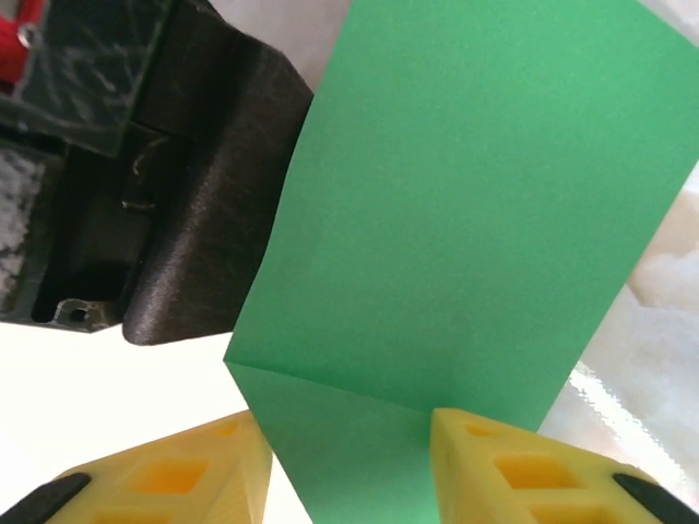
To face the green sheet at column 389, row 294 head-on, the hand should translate 1 cm to the right and 3 cm up.
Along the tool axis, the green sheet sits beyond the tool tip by 1 cm.
